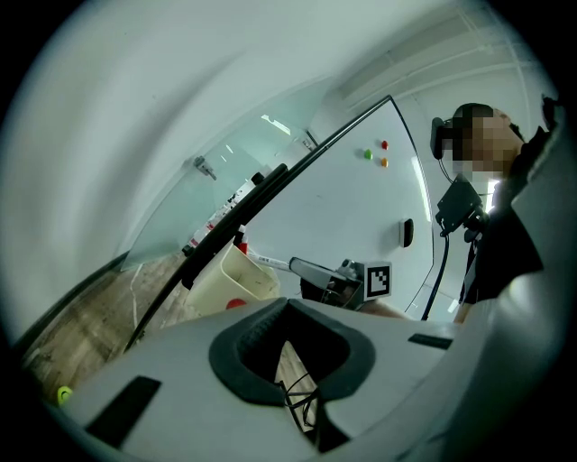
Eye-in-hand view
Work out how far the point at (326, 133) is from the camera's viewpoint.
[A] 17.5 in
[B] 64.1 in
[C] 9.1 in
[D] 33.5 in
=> [B] 64.1 in
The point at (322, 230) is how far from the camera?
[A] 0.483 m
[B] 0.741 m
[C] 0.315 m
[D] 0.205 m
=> [C] 0.315 m
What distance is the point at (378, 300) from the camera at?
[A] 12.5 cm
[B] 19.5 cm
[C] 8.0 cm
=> [B] 19.5 cm
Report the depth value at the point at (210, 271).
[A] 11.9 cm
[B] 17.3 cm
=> [B] 17.3 cm
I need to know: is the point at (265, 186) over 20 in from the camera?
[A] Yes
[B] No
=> [B] No
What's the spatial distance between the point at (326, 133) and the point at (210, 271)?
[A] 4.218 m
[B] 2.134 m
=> [B] 2.134 m
